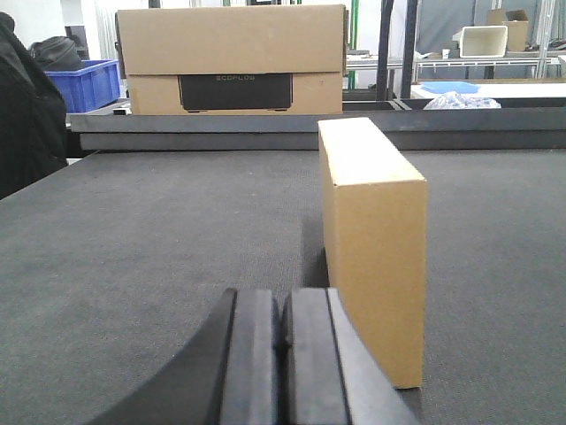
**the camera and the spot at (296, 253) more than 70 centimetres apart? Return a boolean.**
False

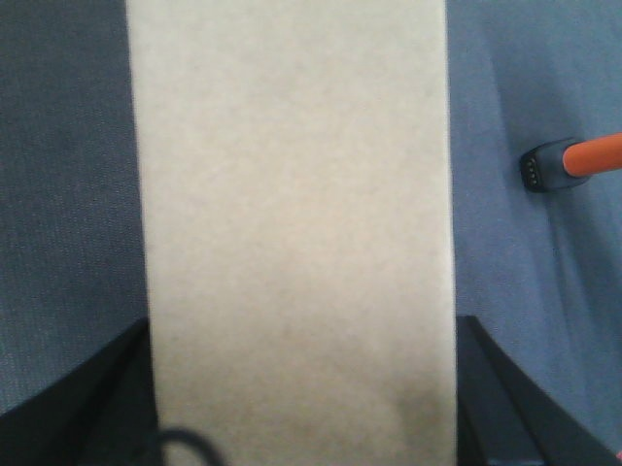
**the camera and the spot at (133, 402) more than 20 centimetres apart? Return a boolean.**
False

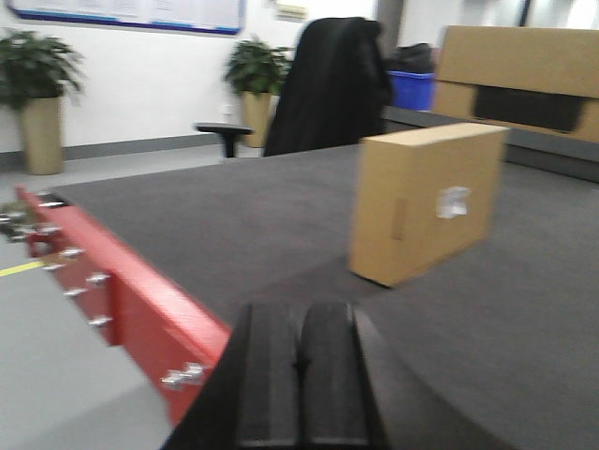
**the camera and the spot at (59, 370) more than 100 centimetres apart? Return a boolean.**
True

